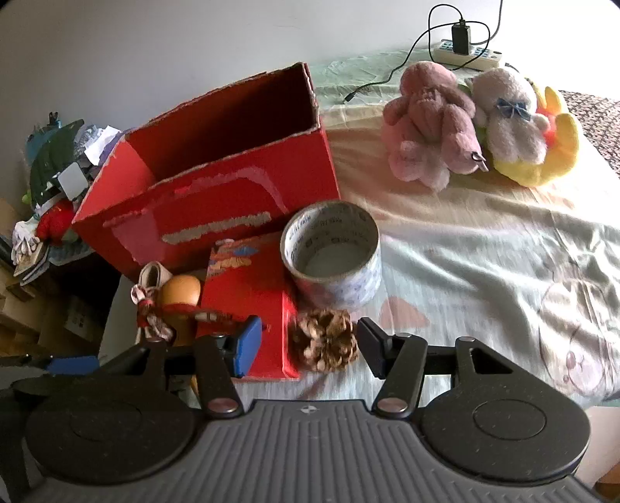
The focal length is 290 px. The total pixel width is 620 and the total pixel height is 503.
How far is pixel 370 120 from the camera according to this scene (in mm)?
413

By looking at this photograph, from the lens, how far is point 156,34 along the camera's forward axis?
1.703ft

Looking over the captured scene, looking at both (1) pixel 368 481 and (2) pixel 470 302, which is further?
(2) pixel 470 302

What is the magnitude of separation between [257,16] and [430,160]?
1.966ft

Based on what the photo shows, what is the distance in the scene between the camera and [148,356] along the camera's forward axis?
79mm

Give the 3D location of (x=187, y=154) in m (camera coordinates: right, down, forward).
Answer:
(-0.189, -0.150, 0.401)

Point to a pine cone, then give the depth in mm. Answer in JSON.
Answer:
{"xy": [324, 341], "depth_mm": 204}

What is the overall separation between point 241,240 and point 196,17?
0.650 metres

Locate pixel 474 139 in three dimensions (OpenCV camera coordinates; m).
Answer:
(0.154, -0.105, 0.226)

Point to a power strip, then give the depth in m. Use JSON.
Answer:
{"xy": [469, 52], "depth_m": 0.443}

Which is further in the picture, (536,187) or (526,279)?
(536,187)

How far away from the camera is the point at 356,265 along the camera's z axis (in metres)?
0.278

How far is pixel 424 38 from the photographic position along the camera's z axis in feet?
1.808

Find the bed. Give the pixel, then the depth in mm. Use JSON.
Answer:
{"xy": [484, 248], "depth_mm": 247}

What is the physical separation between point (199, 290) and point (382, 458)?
24.5 centimetres

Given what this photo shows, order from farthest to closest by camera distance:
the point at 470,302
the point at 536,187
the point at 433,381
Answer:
the point at 536,187 → the point at 470,302 → the point at 433,381

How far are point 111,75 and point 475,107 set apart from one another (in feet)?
3.000

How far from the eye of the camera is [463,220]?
0.893 feet

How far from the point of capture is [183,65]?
610 millimetres

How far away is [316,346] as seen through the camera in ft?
0.665

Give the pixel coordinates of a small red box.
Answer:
[248, 310]
